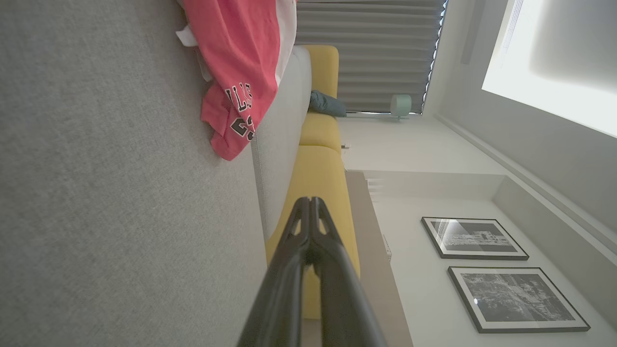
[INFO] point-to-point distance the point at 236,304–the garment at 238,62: 31.6 cm.
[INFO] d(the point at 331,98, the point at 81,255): 263.3 cm.
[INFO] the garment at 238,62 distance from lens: 20.1 cm.
